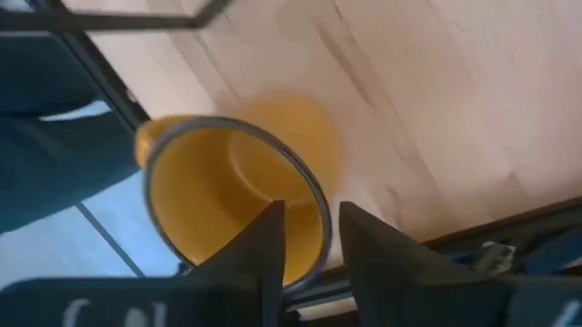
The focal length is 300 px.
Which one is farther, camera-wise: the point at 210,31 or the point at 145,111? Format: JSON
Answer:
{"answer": "point at 145,111"}
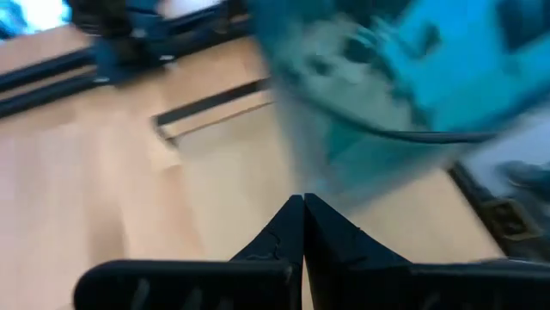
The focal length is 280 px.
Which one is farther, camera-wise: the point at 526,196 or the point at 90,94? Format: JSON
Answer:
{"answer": "point at 90,94"}
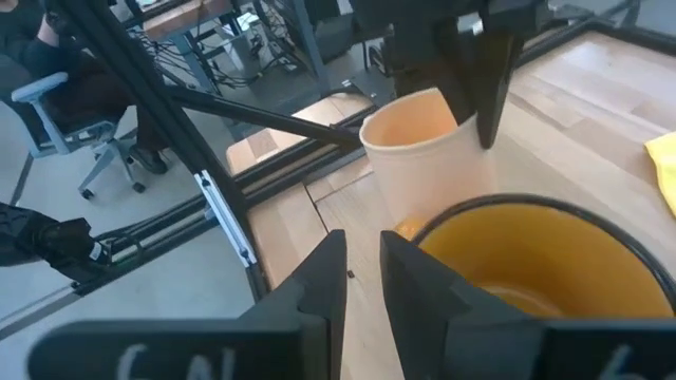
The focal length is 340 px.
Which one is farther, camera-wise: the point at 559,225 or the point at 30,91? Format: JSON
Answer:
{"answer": "point at 30,91"}
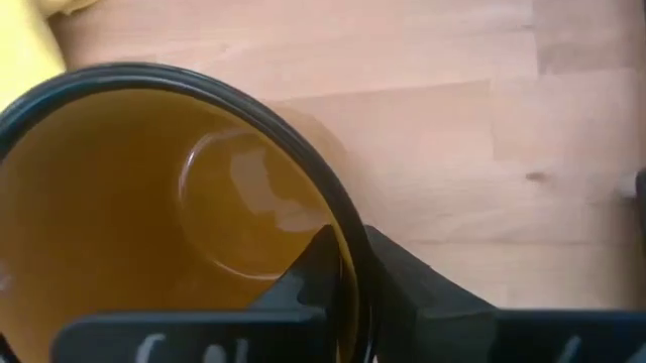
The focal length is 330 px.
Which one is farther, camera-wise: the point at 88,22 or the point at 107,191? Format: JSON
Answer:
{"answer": "point at 88,22"}
